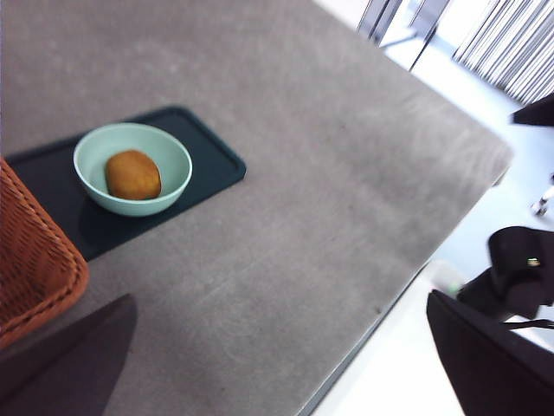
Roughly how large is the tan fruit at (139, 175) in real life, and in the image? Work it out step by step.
Physical size ≈ 5.7 cm
Opposite edges: (106, 175), (159, 175)
Size in pixels = 159 − 106 = 53 px
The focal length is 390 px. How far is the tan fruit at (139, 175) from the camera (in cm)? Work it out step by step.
Distance from the camera = focal length × physical size ÷ size in pixels = 390 × 5.7 ÷ 53 = 41.9 cm
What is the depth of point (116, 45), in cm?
65.1
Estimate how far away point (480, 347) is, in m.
0.093
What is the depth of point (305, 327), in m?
0.439
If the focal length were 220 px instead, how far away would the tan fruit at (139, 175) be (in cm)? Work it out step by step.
Distance from the camera = focal length × physical size ÷ size in pixels = 220 × 5.7 ÷ 53 = 23.7 cm
